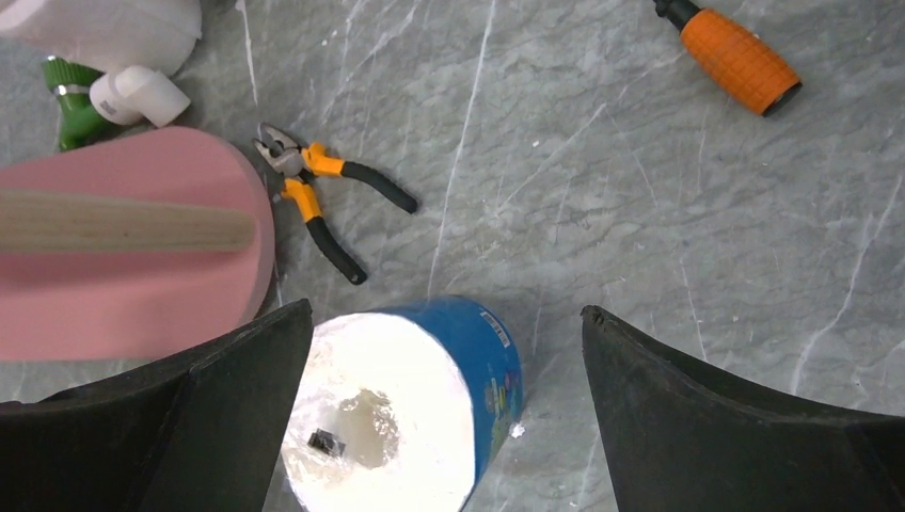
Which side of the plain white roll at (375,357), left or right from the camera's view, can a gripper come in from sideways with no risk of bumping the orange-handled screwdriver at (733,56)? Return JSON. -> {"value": "left"}
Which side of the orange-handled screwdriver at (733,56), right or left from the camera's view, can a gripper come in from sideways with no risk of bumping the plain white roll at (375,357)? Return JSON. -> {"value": "right"}
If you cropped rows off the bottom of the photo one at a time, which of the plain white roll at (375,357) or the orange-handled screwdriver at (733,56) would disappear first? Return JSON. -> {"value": "the plain white roll"}
